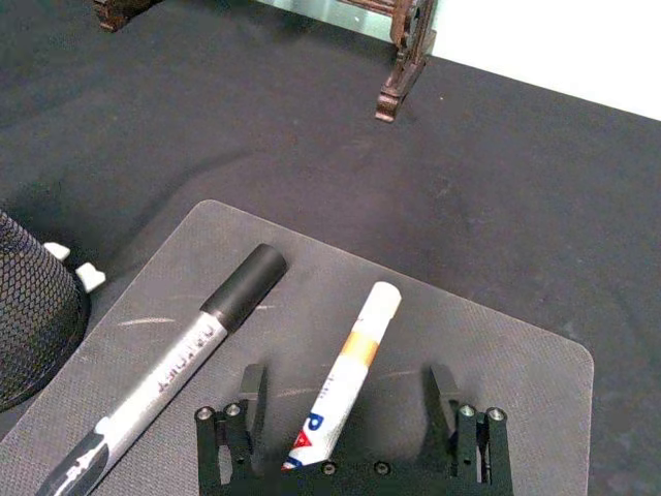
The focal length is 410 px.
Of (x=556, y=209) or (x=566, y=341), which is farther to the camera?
(x=556, y=209)

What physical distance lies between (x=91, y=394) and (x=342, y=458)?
0.372ft

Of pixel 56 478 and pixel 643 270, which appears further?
pixel 643 270

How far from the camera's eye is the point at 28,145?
0.866 ft

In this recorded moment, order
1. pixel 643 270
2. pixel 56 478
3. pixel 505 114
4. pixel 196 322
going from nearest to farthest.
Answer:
pixel 56 478
pixel 196 322
pixel 643 270
pixel 505 114

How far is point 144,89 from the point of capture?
11.83 inches

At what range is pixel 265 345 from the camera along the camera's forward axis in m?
0.19

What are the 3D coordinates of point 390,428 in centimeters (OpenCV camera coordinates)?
(2.7, 7.8, 17.5)

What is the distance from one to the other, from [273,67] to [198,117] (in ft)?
0.26

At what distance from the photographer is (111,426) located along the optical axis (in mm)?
159

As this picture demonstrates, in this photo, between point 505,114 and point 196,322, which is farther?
point 505,114

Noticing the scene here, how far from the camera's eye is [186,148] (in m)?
0.27

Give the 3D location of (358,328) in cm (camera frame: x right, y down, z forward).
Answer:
(1.4, 3.7, 18.8)

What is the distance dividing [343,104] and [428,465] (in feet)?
0.78

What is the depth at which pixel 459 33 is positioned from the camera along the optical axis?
317 mm

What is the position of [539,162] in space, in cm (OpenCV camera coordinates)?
(14.1, -5.7, 27.0)

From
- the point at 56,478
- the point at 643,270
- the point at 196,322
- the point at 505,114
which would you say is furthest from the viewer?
the point at 505,114

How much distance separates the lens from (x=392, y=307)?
0.646 ft

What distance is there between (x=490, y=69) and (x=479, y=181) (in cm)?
12.5

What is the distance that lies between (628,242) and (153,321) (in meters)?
0.27

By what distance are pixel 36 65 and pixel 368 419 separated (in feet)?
1.16

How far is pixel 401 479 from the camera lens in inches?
4.09

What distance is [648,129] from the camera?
0.953 ft
